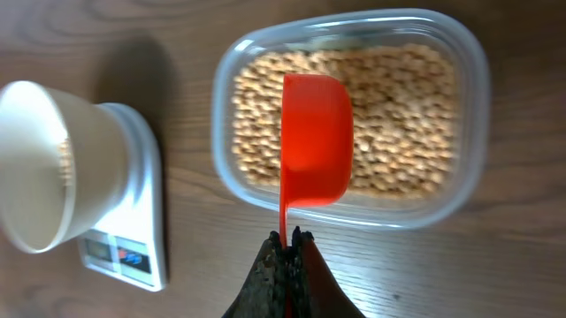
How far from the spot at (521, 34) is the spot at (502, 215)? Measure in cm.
11.7

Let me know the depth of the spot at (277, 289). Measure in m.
0.066

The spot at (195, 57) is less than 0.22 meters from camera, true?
no

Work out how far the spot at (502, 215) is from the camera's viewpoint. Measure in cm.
19.0

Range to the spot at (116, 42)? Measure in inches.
14.3

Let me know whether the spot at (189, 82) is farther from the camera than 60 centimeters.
no

